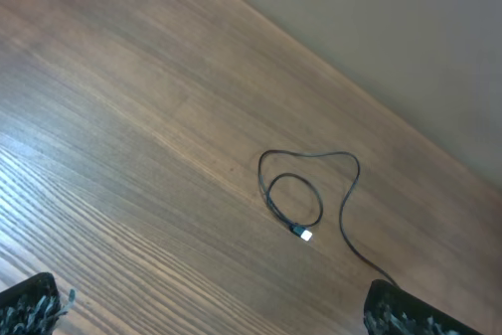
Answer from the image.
For the fingers to line up with the small connector at (298,230), the hand should shift 12.1 cm right.
Only counting the approach direction, the small connector at (298,230) is forward of the fingertip plane by 32.3 cm.
